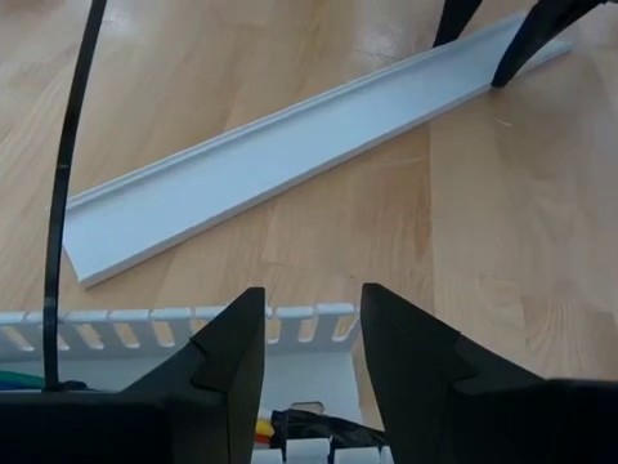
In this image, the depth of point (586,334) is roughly 8in.
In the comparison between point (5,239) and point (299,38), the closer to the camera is point (5,239).
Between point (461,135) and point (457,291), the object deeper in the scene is point (461,135).
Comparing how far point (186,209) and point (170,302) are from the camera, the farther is point (186,209).
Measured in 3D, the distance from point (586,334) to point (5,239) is 11in.
